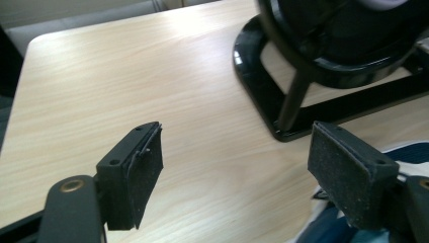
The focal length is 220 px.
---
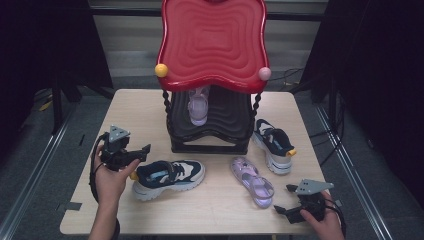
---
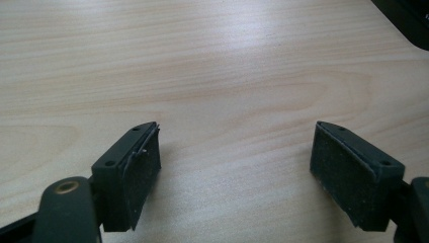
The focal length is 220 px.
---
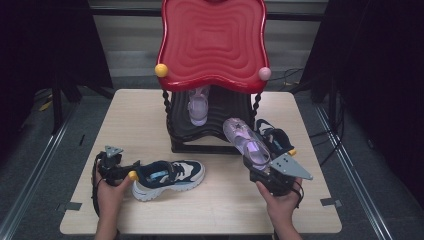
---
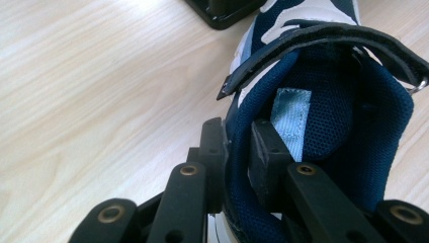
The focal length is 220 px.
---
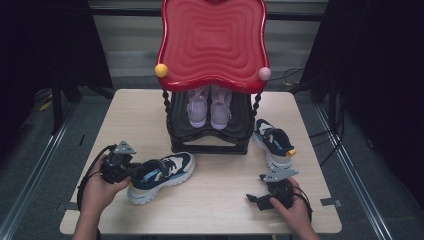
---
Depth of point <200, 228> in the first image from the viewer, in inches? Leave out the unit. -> 7.5
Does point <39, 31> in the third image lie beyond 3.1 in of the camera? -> Yep
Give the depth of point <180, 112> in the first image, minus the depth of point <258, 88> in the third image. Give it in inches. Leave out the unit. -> 5.4
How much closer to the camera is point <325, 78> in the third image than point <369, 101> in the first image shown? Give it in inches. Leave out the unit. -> 4.9
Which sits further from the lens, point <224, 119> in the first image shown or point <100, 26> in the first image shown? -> point <100, 26> in the first image shown
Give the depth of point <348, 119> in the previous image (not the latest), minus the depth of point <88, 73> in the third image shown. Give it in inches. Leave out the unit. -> -1.1
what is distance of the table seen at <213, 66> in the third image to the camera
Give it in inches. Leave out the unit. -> 5.4
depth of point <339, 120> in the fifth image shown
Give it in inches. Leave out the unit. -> 4.2
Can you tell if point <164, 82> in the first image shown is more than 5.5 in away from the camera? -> Yep
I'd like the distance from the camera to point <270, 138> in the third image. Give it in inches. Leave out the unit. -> 4.4
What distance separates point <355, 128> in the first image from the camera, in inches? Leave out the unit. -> 9.8
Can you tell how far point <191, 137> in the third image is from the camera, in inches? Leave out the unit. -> 4.4
